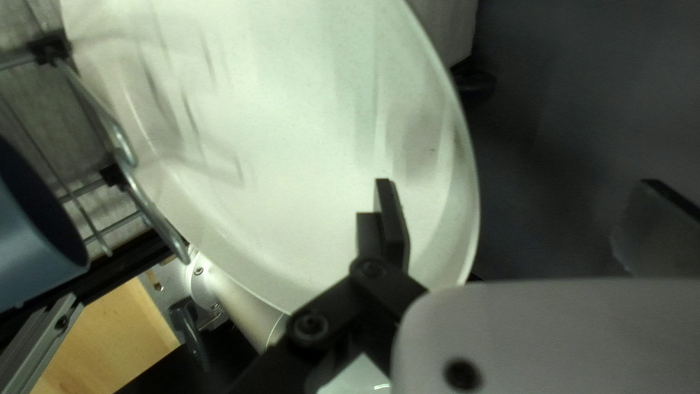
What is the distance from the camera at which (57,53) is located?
0.23 meters

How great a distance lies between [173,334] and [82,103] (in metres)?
0.25

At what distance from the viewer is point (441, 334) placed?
7.4cm

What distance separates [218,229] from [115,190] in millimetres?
90

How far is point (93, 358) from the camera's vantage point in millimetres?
362

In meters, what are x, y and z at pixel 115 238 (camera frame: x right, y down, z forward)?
(-0.193, 0.037, 0.327)

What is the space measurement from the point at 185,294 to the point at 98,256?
97 mm

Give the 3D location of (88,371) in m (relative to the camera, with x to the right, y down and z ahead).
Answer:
(-0.243, 0.165, 0.367)

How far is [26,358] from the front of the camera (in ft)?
0.82

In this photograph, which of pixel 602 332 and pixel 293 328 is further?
pixel 293 328

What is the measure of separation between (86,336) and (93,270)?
0.08m

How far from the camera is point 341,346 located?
10.3 cm

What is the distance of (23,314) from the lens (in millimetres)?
275

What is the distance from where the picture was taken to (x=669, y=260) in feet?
0.41

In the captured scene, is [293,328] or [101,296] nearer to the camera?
[293,328]

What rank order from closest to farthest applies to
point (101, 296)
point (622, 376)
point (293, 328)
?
1. point (622, 376)
2. point (293, 328)
3. point (101, 296)

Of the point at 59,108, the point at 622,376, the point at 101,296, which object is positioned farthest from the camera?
the point at 101,296

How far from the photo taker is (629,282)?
0.08 m

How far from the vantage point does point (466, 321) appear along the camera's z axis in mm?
76

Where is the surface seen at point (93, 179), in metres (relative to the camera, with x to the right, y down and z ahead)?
(-0.186, -0.011, 0.288)

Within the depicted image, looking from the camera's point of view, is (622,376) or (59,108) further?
(59,108)

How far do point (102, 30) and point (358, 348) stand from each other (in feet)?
0.79

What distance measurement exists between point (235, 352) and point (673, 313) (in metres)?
0.46
